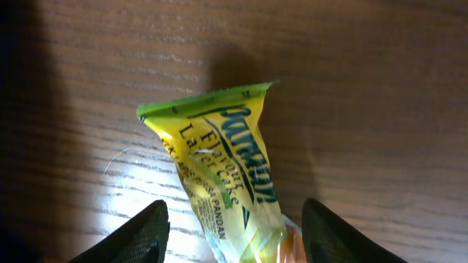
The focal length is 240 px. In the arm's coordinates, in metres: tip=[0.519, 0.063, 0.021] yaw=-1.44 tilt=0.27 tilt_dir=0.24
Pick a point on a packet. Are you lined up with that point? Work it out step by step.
Packet: pixel (220, 168)
Where the gripper would land: (231, 217)
Error right in the image ≈ -0.004 m
Error up in the image ≈ 0.022 m
Image right, in the arm's axes = (cos(yaw), sin(yaw)) = (cos(-1.44), sin(-1.44)) = (0.130, -0.991)
Image up, in the arm's axes = (-sin(yaw), cos(yaw)) = (0.991, 0.130)
Move = error right × image right + error up × image up = -0.004 × (0.130, -0.991) + 0.022 × (0.991, 0.130) = (0.021, 0.007) m
Goal = tip + move = (0.519, 0.063) + (0.021, 0.007) = (0.540, 0.070) m
Distance to move = √(0.021² + 0.007²) = 0.022 m
Lined up (within 0.02 m)? 0.022 ≥ 0.02, so no
